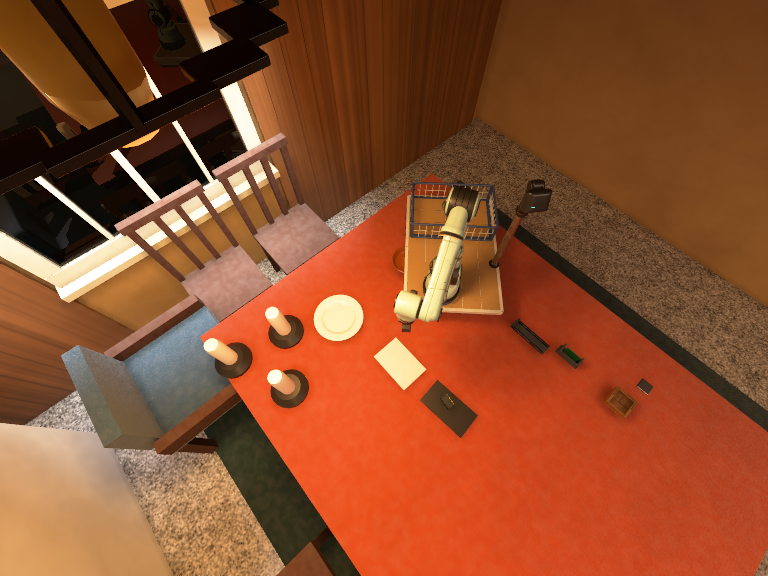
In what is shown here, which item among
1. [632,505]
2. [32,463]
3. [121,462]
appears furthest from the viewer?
[121,462]

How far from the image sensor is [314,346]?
5.750ft

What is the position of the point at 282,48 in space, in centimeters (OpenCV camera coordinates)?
(-52.9, -124.8, 179.7)

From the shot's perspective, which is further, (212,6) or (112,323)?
(112,323)

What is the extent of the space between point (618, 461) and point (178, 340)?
228.6 centimetres

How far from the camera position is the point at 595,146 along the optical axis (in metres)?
2.922

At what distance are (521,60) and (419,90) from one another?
3.271 ft

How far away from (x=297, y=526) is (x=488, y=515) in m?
1.229

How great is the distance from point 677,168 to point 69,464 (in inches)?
171.20

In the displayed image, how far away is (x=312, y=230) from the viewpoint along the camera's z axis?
2418 millimetres

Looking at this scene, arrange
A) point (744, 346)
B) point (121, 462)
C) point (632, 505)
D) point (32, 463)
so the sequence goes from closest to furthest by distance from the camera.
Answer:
point (632, 505) → point (32, 463) → point (121, 462) → point (744, 346)

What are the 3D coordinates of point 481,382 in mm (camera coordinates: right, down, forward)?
(470, 456, 1664)

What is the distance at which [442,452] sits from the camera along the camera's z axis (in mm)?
1528

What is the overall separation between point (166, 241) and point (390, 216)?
1.320 m

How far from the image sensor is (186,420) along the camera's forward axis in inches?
66.62

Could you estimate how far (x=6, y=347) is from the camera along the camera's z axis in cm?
187.9

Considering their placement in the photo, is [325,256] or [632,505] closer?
[632,505]

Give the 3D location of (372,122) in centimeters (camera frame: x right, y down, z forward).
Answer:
(-8.8, -126.0, 262.7)

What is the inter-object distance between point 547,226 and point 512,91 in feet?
4.305

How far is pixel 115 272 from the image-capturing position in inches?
75.46

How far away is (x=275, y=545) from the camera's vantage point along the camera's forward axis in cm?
200.6

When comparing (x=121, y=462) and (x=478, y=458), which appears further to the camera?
(x=121, y=462)

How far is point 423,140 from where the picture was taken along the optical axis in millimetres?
3260
